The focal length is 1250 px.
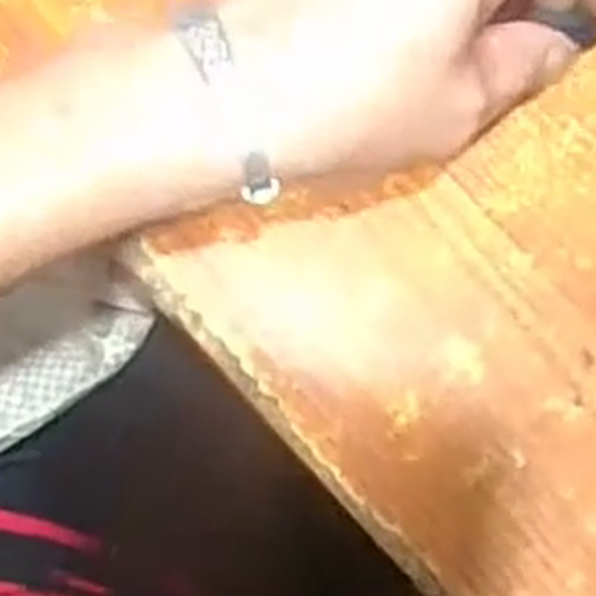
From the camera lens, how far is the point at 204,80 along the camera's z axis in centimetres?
29.5

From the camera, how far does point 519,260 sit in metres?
0.371

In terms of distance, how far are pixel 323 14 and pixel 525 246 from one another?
0.357ft

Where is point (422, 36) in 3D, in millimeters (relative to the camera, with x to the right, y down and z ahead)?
(30, -63, 301)

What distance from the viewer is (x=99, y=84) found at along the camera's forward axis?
0.293 metres

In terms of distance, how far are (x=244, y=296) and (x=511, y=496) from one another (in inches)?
3.77

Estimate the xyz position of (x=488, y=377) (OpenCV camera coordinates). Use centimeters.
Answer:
(5.5, 2.3, 36.3)

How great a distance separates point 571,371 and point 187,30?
15.1 cm

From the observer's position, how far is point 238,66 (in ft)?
0.970

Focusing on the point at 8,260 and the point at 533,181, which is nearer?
the point at 8,260

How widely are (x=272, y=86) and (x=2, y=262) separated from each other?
0.075 m

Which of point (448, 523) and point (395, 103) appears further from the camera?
point (448, 523)

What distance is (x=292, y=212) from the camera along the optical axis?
36.9cm

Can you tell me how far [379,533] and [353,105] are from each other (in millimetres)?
126

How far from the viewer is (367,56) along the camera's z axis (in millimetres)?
300

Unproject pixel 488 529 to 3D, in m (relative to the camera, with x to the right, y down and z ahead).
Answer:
(0.054, 0.066, 0.356)

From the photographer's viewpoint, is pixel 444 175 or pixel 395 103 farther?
pixel 444 175

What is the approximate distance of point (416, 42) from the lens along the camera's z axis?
30.1 cm

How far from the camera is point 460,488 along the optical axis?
35.8cm

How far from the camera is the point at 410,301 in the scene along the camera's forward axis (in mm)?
367

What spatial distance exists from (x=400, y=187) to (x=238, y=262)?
0.053 m
